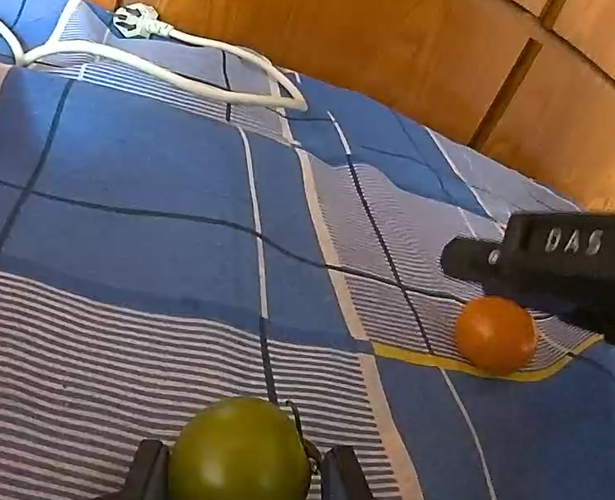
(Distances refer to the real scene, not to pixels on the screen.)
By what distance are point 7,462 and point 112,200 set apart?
0.119m

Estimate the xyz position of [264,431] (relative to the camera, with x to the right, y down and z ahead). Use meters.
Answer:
(-0.009, 0.038, 0.102)

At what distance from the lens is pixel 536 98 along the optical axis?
0.523 m

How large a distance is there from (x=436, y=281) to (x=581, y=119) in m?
0.441

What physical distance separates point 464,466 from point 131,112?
0.219m

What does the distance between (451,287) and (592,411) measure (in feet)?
0.328

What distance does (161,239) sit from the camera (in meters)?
0.185

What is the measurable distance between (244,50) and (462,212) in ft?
0.684

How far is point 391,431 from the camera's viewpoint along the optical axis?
15.9 centimetres

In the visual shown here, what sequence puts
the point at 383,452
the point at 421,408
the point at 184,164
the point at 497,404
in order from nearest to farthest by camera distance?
1. the point at 383,452
2. the point at 421,408
3. the point at 497,404
4. the point at 184,164

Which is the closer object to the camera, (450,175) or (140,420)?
(140,420)

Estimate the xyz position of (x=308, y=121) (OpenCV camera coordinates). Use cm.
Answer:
(0.2, -8.9, 34.6)

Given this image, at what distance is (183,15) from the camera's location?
400 mm

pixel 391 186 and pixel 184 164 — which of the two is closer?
pixel 184 164

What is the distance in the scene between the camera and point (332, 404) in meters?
0.157

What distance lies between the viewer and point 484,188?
0.427 m

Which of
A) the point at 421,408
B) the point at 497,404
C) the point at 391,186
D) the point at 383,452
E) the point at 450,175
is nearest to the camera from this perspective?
the point at 383,452

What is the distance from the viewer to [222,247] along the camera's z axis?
7.81 inches

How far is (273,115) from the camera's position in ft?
1.083

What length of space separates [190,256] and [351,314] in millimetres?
68

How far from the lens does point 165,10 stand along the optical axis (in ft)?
1.286

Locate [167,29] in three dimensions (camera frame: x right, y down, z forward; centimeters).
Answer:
(-10.8, -18.4, 37.8)
